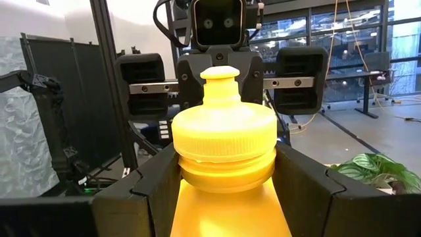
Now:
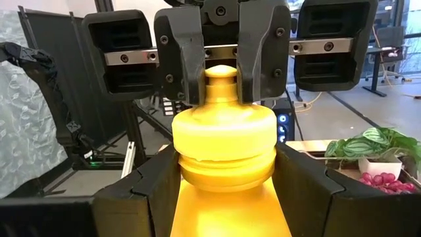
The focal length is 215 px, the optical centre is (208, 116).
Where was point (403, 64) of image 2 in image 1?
[392, 87]
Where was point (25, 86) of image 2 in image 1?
[21, 109]
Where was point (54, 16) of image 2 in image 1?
[55, 42]
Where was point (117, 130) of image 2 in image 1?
[111, 153]
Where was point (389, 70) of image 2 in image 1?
[379, 93]
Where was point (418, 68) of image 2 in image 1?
[406, 90]
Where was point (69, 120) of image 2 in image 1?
[67, 145]
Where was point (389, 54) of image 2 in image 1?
[378, 78]
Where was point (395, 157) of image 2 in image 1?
[385, 183]
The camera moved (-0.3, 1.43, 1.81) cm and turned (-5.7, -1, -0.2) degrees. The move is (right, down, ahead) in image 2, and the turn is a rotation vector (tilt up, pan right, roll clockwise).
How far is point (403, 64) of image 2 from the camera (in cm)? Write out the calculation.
Same point in image 1: (392, 87)
Lens distortion: small
Without the rotation = (392, 87) rotated by (5.7, 1, 0.2) degrees = (402, 65)
Shift in x = 402 − 403 = -1 px, too small to triangulate
Depth by eye ≈ 388.8 cm
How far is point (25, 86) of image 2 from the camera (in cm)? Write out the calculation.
Same point in image 1: (21, 109)
Lens distortion: small
Without the rotation = (21, 109) rotated by (5.7, 1, 0.2) degrees = (26, 87)
Shift in x = 26 − 25 = 1 px, too small to triangulate
Depth by eye ≈ 202.2 cm
